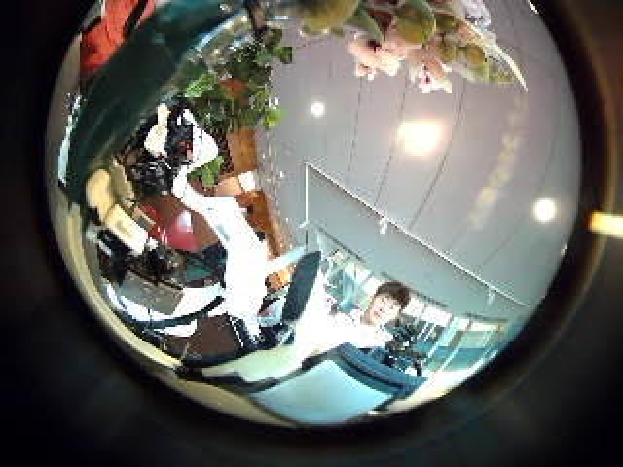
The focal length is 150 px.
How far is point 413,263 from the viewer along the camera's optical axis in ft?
4.946

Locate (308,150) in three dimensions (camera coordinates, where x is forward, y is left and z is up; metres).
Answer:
(3.146, 0.115, 0.167)

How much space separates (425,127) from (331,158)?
1.596 meters

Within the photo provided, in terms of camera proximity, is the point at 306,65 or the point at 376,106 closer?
the point at 376,106

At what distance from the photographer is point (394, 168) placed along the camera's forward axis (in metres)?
1.647

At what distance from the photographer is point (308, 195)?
140.80 inches

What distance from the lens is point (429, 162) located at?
50.12 inches

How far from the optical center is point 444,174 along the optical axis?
1145 mm

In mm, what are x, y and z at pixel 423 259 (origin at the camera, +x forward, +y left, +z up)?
(1383, -1442, -1335)

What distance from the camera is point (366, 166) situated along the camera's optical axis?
199.5cm

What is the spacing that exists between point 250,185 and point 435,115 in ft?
27.542

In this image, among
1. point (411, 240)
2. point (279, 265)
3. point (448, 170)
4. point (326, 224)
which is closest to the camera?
point (448, 170)

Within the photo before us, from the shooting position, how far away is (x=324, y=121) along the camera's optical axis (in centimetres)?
253.8

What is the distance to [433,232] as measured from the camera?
1288 mm

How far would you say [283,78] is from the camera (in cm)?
342.7

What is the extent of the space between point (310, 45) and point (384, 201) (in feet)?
9.712

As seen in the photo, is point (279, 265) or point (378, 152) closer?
point (378, 152)

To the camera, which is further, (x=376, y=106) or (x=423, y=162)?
(x=376, y=106)

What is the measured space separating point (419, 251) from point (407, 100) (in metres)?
1.880

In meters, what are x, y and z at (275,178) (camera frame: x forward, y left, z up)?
(5.459, 1.457, -0.737)

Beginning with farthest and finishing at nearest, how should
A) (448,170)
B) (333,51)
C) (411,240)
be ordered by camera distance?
(333,51)
(411,240)
(448,170)

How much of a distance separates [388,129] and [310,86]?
1721mm

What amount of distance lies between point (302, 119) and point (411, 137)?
2214 mm
